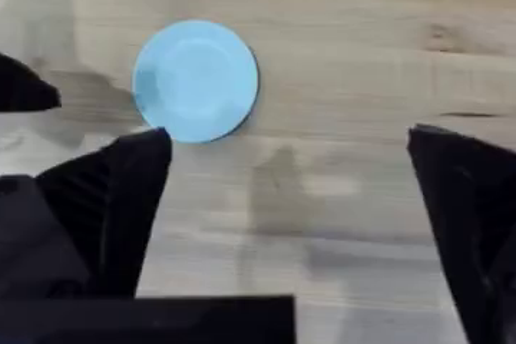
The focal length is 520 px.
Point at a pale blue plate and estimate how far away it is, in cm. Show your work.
Pixel: (195, 72)
Edge pixels: (151, 39), (237, 125)
Span in the image = sqrt((237 - 151)^2 + (125 - 39)^2) = 122 px
Actual span ≈ 11.5 cm
Distance = focal length * actual span / span in the image = 520 * 11.5 / 122 = 49.0 cm
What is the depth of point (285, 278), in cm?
46.4
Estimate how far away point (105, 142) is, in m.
0.480
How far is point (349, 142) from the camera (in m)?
0.481
